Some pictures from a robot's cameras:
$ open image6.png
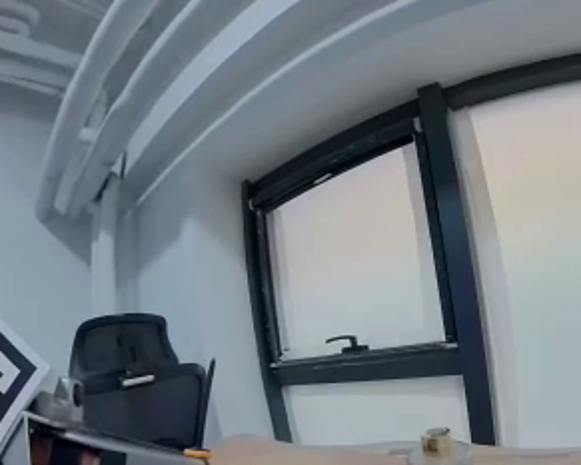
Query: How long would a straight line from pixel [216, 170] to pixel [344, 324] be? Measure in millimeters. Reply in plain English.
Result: About 846 mm.
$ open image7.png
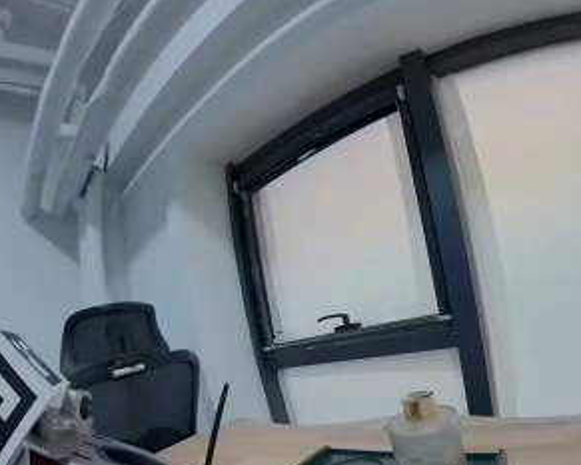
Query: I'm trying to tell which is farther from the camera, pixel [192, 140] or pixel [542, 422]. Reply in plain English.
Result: Pixel [192, 140] is the farther one.
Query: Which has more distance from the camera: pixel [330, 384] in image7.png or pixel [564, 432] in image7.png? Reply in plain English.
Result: I'd go with pixel [330, 384] in image7.png.
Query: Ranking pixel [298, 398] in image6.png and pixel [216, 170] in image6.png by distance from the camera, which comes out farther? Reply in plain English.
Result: Looks like pixel [216, 170] in image6.png.
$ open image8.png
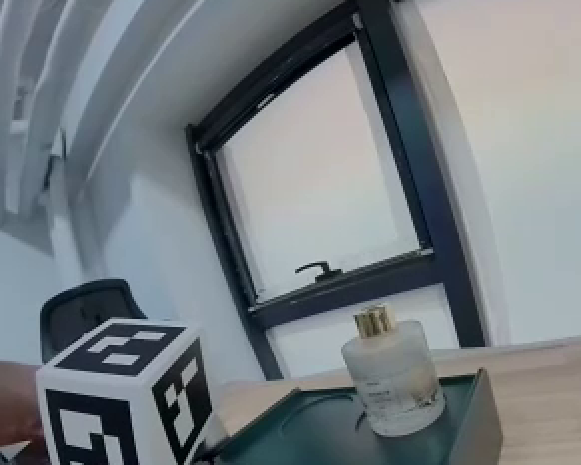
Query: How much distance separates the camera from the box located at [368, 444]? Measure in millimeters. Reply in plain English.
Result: Close to 183 mm.
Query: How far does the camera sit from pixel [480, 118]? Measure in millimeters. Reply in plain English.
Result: The camera is 709 mm from pixel [480, 118].
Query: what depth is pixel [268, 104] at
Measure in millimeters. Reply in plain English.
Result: Roughly 1160 mm.
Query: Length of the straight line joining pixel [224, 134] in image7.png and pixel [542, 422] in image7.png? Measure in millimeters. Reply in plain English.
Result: Looks like 1385 mm.
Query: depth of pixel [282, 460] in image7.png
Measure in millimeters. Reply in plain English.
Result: I'd say 493 mm.
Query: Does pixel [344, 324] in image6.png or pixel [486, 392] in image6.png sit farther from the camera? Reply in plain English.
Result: Pixel [344, 324] in image6.png is the more distant one.
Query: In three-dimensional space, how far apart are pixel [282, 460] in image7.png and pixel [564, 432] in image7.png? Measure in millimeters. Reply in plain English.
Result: It's about 518 mm.
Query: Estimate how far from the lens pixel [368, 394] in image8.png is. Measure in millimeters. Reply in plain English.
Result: 189 mm from the camera.
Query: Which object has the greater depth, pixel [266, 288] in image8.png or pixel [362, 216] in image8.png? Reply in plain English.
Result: Pixel [266, 288] in image8.png is farther.
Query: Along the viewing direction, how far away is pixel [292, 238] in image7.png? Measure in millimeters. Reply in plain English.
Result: Its depth is about 1238 mm.
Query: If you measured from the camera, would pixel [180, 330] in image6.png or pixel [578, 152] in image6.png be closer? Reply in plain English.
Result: It's pixel [578, 152] in image6.png.
